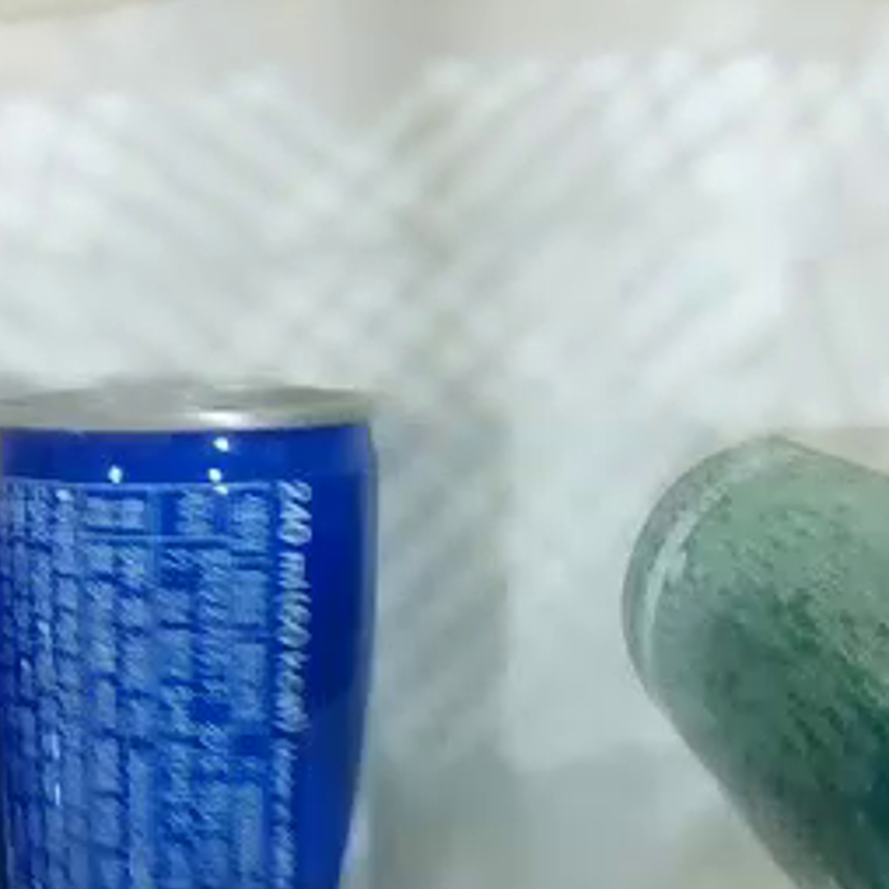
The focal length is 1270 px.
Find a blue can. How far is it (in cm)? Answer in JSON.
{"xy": [180, 526], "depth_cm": 13.6}
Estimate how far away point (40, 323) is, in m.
0.185
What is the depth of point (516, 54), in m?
0.173
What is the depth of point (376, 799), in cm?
20.4
